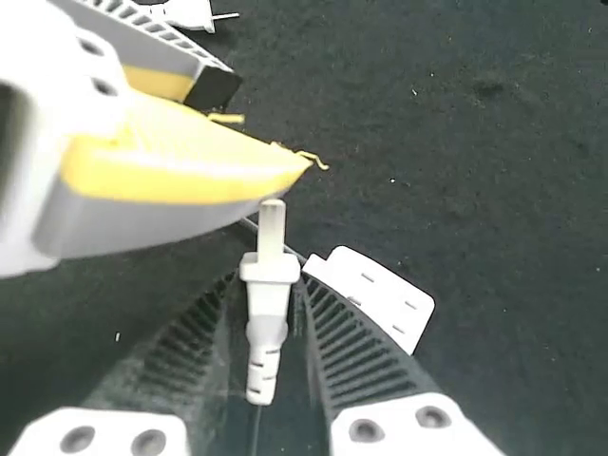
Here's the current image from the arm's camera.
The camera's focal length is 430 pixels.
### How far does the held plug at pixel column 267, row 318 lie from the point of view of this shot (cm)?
~11.7 centimetres

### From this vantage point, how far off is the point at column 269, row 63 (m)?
~0.241 metres

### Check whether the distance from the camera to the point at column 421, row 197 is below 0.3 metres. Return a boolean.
True

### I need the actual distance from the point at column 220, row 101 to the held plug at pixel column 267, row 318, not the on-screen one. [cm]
~6.6 centimetres

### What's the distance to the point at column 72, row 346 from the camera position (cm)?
~16.6 centimetres

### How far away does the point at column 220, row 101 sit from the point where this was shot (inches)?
~5.2 inches

